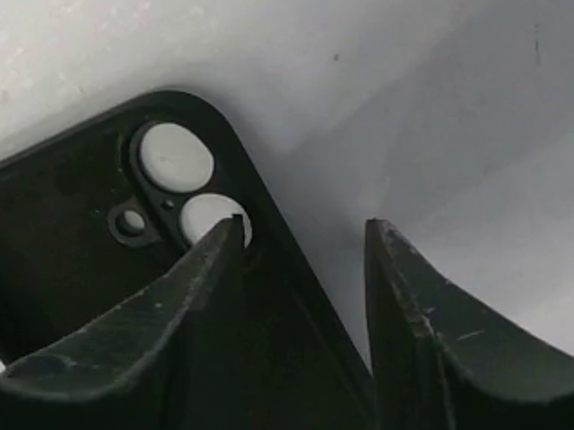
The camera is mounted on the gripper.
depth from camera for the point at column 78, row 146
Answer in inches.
5.9 in
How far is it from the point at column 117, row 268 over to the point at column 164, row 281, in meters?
0.059 m
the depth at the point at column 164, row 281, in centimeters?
10.8 cm
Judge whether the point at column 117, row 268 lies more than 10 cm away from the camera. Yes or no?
Yes
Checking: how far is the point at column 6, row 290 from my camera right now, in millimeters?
169 mm
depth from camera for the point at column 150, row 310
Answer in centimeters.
9.6 cm
